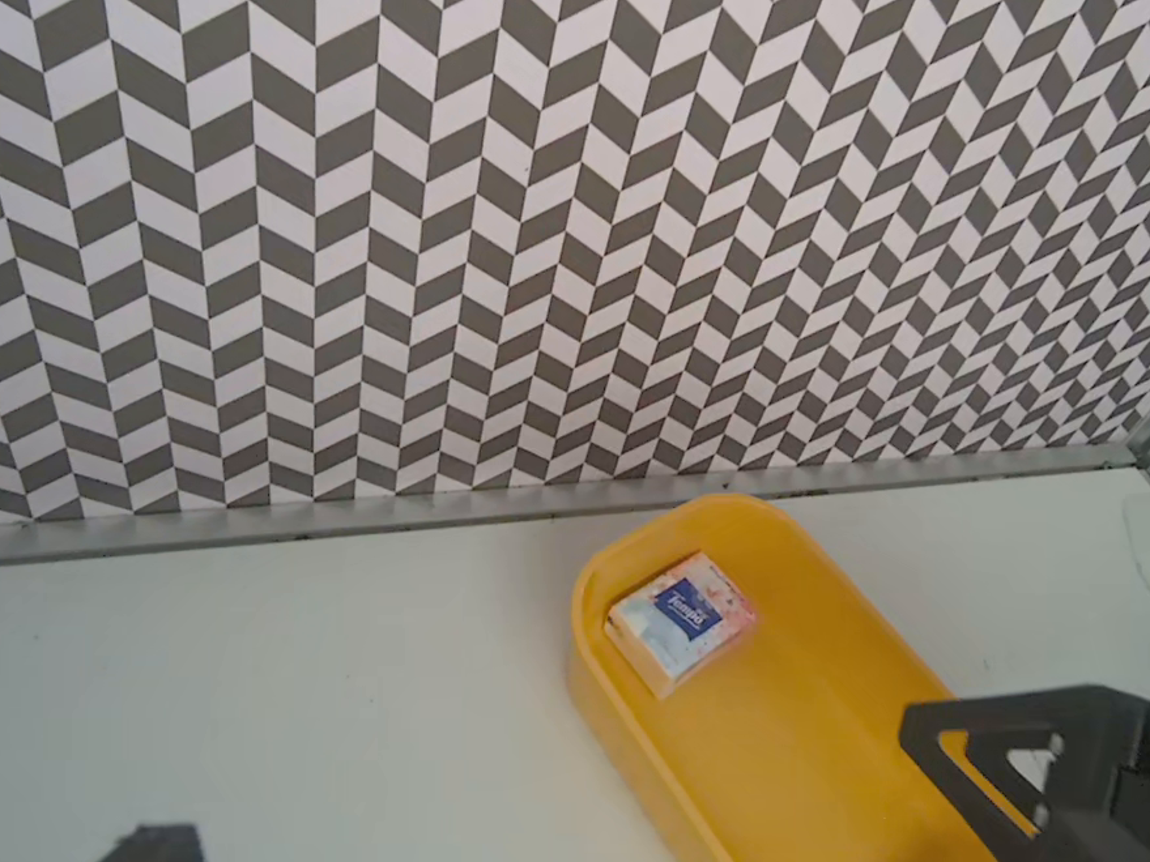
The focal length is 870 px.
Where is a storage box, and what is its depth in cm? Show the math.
Pixel: (812, 806)
Opposite edges: (672, 850), (936, 676)
Size in pixels = √((936 - 672)² + (850 - 676)²) = 316 px
True size ≈ 16.9 cm
Distance = focal length × true size / size in pixels = 870 × 16.9 / 316 = 46.5 cm
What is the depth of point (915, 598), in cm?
58.8
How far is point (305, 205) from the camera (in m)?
0.392
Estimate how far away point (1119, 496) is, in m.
0.707
